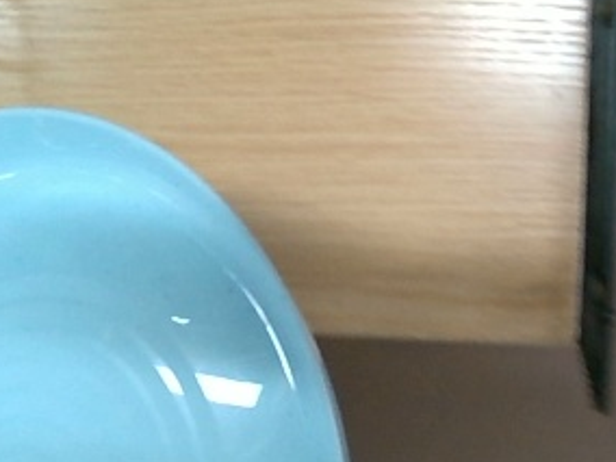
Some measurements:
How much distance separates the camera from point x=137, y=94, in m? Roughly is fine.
About 0.35 m.
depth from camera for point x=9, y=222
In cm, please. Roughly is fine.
About 20 cm.
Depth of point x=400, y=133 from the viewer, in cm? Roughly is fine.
About 33 cm.
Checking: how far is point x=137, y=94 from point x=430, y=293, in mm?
About 144 mm.
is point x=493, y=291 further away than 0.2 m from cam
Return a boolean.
True
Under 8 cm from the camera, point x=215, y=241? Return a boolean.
False
